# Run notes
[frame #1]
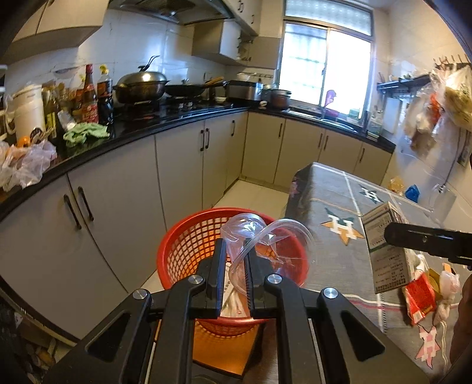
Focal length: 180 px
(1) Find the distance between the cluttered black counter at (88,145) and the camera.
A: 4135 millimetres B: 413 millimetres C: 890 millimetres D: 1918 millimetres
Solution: B
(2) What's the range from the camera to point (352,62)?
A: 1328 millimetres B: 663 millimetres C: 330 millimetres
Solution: A
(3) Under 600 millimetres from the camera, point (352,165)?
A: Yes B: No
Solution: B
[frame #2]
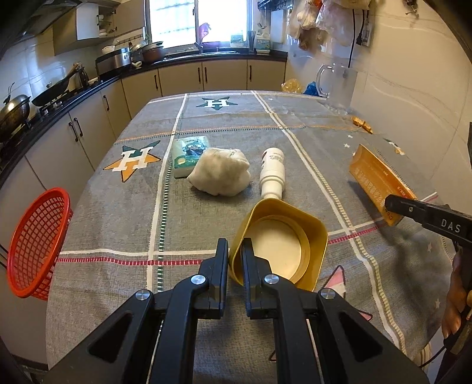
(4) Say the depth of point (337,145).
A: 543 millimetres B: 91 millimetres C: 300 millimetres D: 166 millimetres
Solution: C
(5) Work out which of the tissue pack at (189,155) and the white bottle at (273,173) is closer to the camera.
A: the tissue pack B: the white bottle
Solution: B
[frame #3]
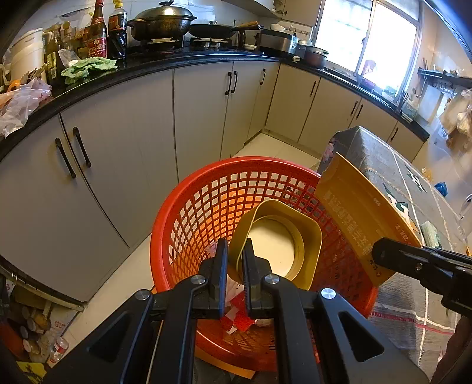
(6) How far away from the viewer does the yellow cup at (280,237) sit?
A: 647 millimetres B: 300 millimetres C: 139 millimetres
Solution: C
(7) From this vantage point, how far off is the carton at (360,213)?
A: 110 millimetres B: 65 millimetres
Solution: A
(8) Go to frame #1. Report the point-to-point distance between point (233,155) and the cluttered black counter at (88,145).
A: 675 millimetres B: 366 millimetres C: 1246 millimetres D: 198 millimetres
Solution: C
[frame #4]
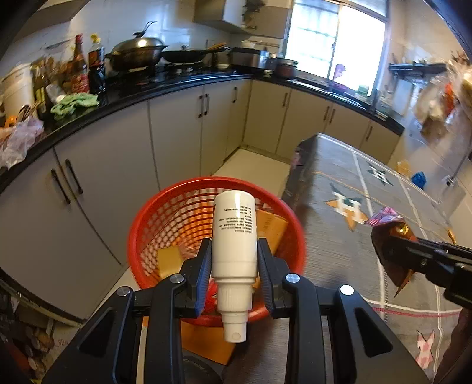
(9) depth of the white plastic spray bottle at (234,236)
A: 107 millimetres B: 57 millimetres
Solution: A
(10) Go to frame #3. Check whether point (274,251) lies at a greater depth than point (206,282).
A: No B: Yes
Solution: B
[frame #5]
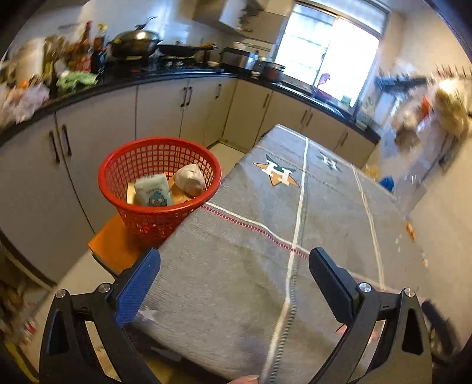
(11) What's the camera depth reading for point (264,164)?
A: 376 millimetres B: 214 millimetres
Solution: A
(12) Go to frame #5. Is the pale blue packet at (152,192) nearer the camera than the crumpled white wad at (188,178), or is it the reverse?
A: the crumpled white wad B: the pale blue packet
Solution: B
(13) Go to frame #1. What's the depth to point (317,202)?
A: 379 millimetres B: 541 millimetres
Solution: A
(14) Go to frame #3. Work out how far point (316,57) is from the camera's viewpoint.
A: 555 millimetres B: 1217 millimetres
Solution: B
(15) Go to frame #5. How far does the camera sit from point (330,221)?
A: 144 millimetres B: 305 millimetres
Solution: B
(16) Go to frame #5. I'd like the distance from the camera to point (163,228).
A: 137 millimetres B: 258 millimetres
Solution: B
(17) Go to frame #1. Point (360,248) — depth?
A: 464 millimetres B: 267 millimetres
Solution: B
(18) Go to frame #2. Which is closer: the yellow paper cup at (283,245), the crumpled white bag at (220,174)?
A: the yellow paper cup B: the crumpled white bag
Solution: A
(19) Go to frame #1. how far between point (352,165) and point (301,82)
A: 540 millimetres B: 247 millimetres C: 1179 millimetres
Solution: C
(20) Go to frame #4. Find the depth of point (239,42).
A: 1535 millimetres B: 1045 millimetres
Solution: A
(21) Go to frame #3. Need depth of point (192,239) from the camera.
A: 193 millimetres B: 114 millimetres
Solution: A
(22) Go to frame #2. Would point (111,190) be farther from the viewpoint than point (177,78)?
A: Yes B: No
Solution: B
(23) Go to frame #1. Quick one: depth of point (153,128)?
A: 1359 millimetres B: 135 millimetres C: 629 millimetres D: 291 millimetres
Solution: C
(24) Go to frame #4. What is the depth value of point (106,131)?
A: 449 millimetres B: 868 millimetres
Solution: A
